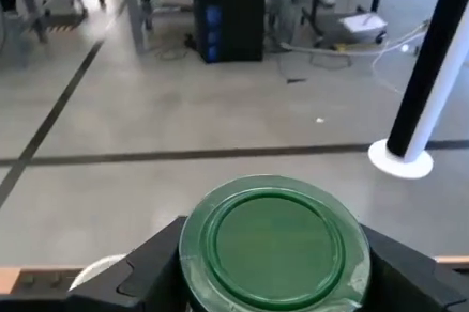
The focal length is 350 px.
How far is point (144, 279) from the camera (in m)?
0.067
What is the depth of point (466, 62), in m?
2.576
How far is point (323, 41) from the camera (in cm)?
277.2
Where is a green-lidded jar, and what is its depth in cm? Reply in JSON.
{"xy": [276, 256], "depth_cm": 8.1}
